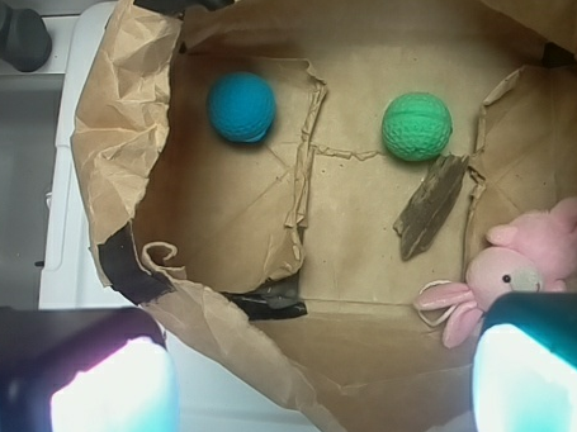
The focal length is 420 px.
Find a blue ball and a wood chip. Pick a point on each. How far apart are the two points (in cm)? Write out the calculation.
Blue ball: pixel (241, 107), depth: about 24.3 cm
Wood chip: pixel (431, 204), depth: about 25.1 cm
Gap across the image: about 12.6 cm
Depth gap = 25.1 - 24.3 = 0.8 cm
Distance = sqrt(gap across the image^2 + depth gap^2) = sqrt(12.6^2 + 0.8^2) = 12.6 cm
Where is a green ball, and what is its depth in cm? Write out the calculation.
Location: (415, 126)
Edges: (382, 127), (452, 127)
Size in the image = 452 - 382 = 70 px
Actual size: about 3.9 cm
Depth = focal length * actual size / size in the image = 420 * 3.9 / 70 = 23.4 cm
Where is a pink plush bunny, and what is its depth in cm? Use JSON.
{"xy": [523, 265], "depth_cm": 22.1}
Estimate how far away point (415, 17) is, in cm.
26.2
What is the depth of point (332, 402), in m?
0.136
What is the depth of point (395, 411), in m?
0.145
